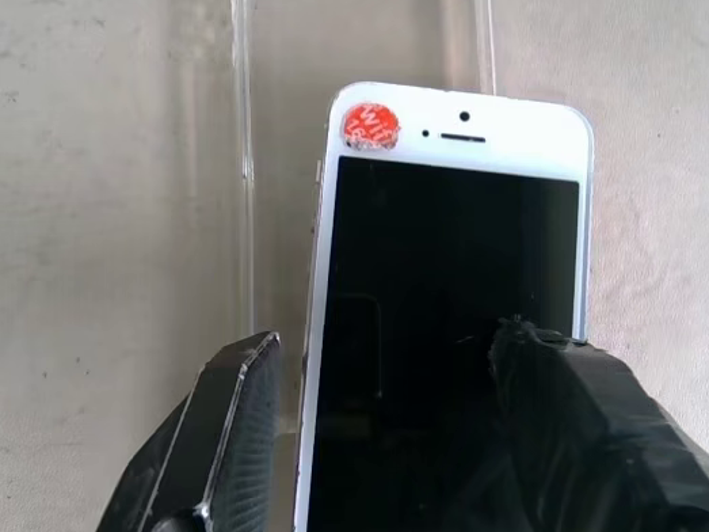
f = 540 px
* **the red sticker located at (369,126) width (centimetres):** 1.1
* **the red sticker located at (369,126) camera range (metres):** 0.104
